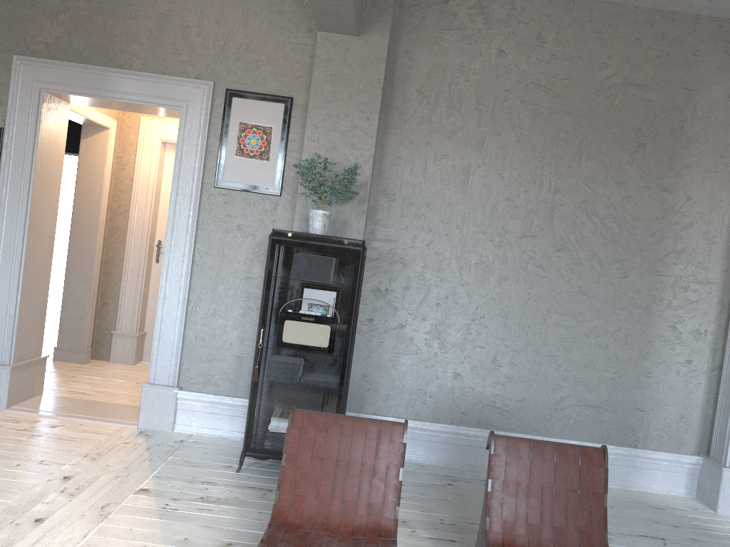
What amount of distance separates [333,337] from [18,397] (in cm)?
244

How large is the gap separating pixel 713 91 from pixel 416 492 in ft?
10.9

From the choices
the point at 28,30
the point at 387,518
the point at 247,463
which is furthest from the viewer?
the point at 28,30

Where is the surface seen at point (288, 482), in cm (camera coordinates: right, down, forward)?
(-42, 85, 256)

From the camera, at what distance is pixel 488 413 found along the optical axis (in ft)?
14.4

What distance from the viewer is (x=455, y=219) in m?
4.34

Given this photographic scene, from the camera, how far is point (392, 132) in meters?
4.31

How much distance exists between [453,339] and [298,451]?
196cm

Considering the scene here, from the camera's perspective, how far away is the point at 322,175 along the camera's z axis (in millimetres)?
3976

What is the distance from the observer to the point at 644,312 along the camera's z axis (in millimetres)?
4374

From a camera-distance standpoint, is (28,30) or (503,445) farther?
(28,30)

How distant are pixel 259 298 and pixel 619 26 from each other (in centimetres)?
308

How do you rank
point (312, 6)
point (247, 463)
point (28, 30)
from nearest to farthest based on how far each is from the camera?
1. point (312, 6)
2. point (247, 463)
3. point (28, 30)

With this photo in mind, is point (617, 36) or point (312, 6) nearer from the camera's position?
point (312, 6)

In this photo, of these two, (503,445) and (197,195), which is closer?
(503,445)

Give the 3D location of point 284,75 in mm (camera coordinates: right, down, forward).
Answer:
(-730, -1344, 4290)

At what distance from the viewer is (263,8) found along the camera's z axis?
4273 mm

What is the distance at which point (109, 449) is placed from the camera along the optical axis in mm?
3831

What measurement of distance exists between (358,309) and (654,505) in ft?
7.60

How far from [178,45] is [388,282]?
7.04 ft

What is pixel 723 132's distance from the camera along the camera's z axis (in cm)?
434

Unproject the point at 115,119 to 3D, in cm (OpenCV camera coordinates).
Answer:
(-262, -146, 597)

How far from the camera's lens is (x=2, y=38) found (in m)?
4.26
